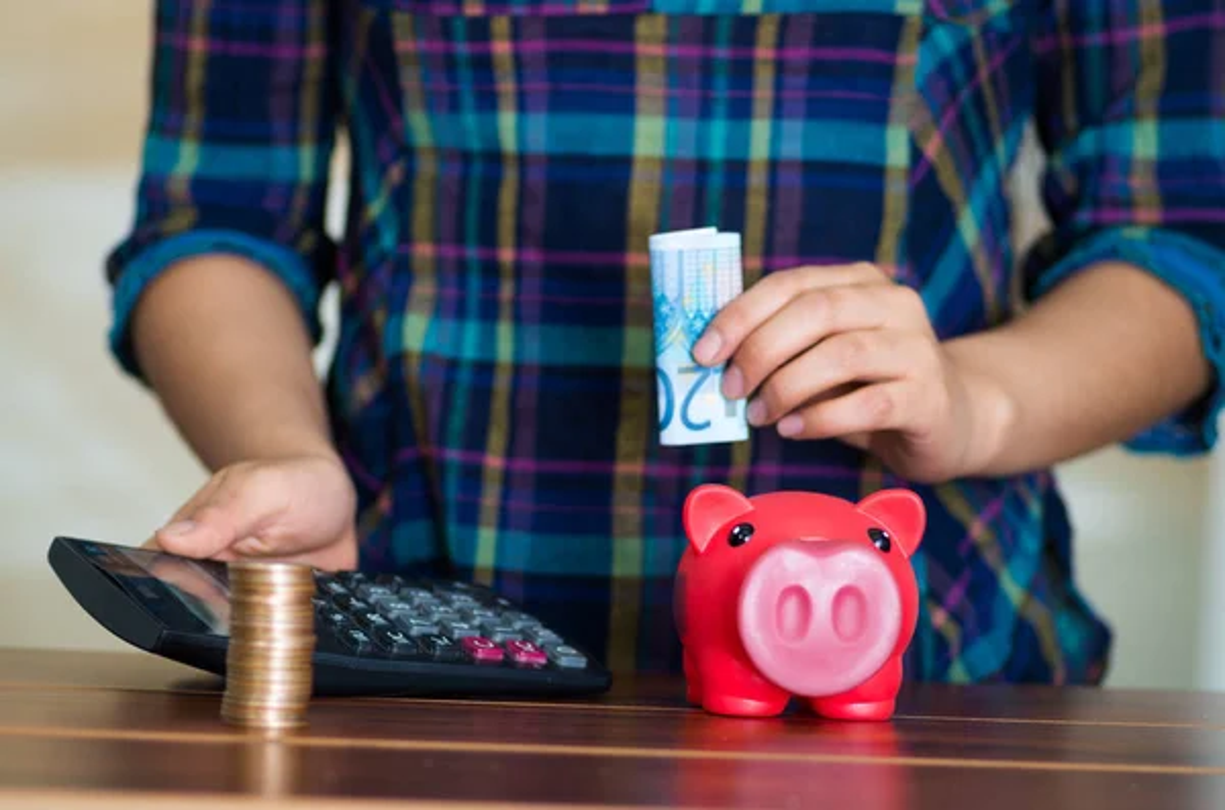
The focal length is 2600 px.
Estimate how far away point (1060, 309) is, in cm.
104.7
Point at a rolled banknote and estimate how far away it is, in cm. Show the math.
Position in the image: (680, 327)
Edge pixels: (691, 231), (695, 443)
Span in pixels = sqrt((695 - 691)**2 + (443 - 231)**2) = 212 px
Real span ~ 7.3 cm
Distance from the camera = focal length * real span / span in pixels = 2600 * 7.3 / 212 = 89.5 cm
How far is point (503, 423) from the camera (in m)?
1.047
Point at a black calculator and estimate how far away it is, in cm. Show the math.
Position in the image: (346, 627)
Edge pixels: (56, 574), (607, 672)
Span in pixels = sqrt((607 - 56)**2 + (672 - 574)**2) = 560 px
Real span ~ 17.5 cm
Distance from the camera = focal length * real span / span in pixels = 2600 * 17.5 / 560 = 81.2 cm
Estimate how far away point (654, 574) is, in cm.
103.8
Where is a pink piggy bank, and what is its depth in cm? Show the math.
Position in the image: (797, 600)
Edge pixels: (676, 625), (913, 576)
Span in pixels = sqrt((913 - 676)**2 + (625 - 576)**2) = 242 px
Real span ~ 7.4 cm
Distance from the camera = focal length * real span / span in pixels = 2600 * 7.4 / 242 = 79.5 cm
